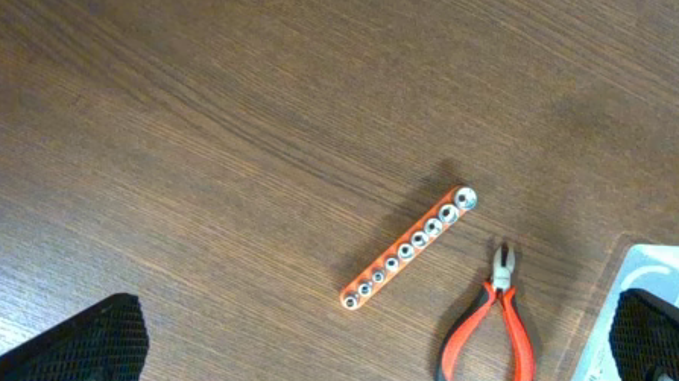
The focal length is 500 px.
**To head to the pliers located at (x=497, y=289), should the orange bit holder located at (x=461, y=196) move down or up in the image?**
Down

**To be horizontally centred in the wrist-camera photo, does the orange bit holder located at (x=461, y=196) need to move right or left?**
Left

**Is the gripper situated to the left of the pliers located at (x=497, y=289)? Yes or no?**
Yes

